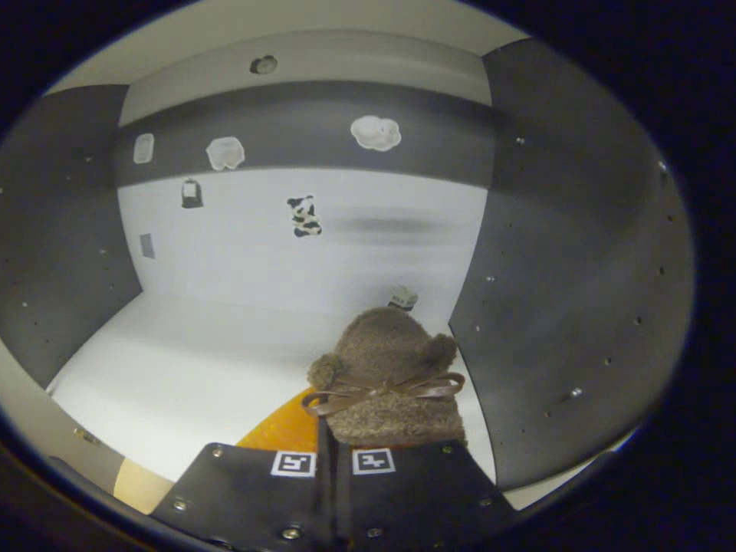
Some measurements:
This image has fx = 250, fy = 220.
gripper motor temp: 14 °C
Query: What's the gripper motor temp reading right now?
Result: The gripper motor temp reads 14 °C.
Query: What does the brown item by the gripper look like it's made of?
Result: Fuzzy, fleece-like fabric
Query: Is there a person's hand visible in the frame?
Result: No, none visible.
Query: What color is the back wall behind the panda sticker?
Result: White, with a dark grey band above
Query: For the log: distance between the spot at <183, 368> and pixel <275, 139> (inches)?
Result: 11.8in
